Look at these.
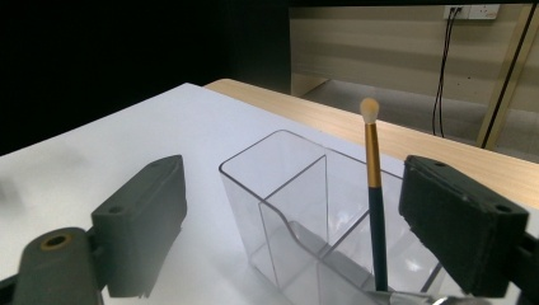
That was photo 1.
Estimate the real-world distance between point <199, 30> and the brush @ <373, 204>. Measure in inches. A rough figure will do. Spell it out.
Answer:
Fifty-one inches
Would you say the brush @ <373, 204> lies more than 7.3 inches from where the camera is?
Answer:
No
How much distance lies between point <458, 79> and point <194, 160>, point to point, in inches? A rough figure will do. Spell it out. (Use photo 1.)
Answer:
Fifty-one inches
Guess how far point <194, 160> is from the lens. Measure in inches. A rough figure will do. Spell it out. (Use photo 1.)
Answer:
Fifteen inches
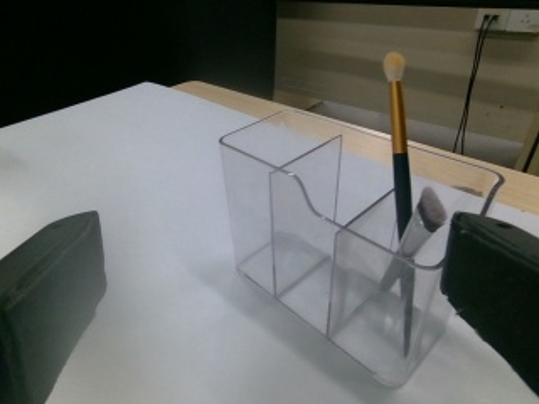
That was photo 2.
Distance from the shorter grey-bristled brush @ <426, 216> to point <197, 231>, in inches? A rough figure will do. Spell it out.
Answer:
Nine inches
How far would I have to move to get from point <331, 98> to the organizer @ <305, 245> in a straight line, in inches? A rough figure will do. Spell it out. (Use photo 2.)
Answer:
Sixty-four inches
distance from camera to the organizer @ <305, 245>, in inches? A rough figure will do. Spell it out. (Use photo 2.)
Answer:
Seven inches
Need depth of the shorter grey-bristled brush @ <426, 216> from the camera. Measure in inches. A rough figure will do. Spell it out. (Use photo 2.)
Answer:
Four inches
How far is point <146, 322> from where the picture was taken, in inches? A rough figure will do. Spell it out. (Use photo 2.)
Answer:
Nine inches
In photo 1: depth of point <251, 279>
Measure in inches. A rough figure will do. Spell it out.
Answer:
Nine inches
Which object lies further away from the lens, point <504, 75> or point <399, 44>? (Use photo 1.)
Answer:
Point <399, 44>
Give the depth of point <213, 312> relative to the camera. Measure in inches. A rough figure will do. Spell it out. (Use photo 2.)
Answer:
Nine inches
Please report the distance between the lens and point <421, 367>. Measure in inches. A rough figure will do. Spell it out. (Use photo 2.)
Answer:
Eight inches
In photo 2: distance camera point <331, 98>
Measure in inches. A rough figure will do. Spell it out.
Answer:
Sixty-seven inches
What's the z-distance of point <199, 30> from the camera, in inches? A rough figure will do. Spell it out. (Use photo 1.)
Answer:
Forty-nine inches
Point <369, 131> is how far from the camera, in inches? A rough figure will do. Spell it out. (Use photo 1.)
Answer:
Six inches
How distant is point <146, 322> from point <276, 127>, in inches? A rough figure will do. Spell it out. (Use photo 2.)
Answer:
Six inches
